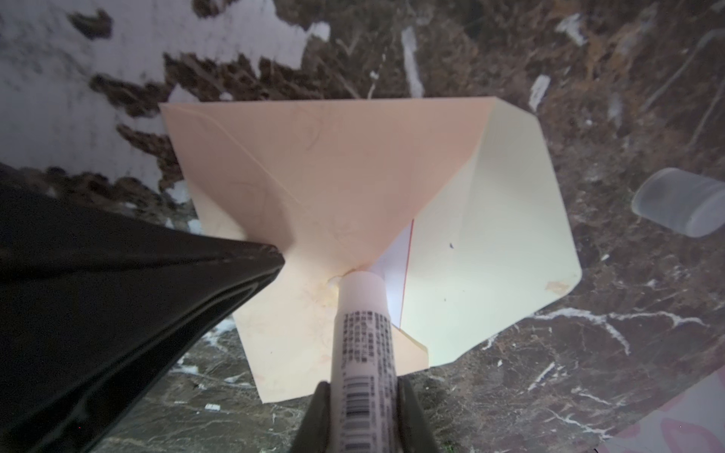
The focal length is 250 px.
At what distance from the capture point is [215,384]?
145 mm

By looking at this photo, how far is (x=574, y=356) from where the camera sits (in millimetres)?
217

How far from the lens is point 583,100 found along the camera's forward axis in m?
0.103

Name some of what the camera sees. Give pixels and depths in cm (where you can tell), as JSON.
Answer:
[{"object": "clear plastic cap", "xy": [679, 208]}, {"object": "letter", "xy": [394, 270], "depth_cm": 12.8}, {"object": "white glue stick", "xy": [363, 341], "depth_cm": 9.4}]

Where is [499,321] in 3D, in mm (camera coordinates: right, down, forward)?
(92, 59, 169)

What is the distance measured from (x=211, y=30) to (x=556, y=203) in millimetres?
157

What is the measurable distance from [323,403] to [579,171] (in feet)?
0.473

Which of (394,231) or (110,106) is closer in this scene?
(110,106)

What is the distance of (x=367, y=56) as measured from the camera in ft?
0.268

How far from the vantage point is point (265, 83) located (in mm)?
80

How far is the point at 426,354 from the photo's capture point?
6.69 inches

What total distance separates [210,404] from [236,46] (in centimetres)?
17.8

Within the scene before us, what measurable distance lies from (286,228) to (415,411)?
0.074m

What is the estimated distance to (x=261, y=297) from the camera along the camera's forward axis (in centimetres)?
12.0

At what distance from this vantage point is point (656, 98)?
0.110 meters

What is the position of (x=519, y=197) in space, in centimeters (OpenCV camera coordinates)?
(7.6, -1.3, 12.2)

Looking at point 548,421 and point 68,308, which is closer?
point 68,308
